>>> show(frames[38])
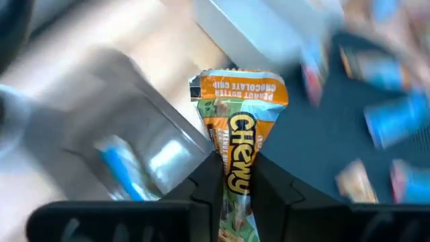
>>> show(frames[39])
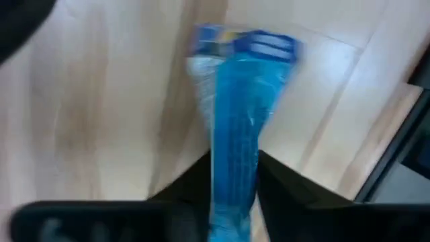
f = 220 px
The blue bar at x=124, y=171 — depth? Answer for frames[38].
0.262 m from the camera.
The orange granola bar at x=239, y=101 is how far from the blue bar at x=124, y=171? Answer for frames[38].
About 0.223 m.
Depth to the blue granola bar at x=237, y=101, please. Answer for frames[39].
The blue granola bar at x=237, y=101 sits about 0.077 m away.
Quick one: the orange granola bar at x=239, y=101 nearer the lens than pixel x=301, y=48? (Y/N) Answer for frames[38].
Y.
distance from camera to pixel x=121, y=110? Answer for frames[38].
The depth is 0.299 m.
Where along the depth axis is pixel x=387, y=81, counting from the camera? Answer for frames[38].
Depth: 0.343 m.
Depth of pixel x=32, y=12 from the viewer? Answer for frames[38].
Roughly 0.323 m.
